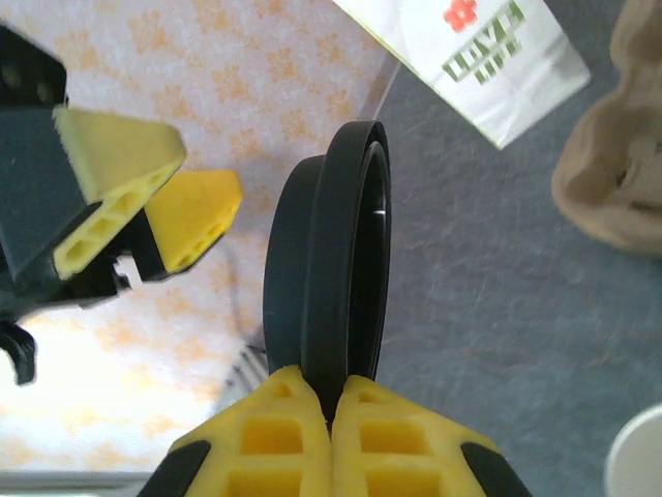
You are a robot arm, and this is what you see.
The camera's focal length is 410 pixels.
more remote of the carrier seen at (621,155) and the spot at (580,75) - the spot at (580,75)
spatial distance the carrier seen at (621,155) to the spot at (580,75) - 132 millimetres
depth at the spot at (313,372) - 84 millimetres
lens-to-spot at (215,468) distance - 57 millimetres
